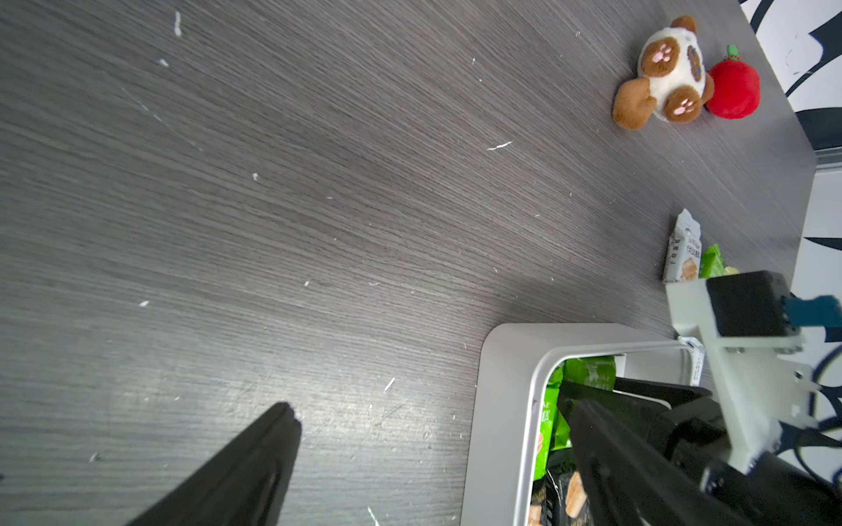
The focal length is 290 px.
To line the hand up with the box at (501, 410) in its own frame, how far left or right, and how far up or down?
right: 2.0 inches, down: 3.3 inches

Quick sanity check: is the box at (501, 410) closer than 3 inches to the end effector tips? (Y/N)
N

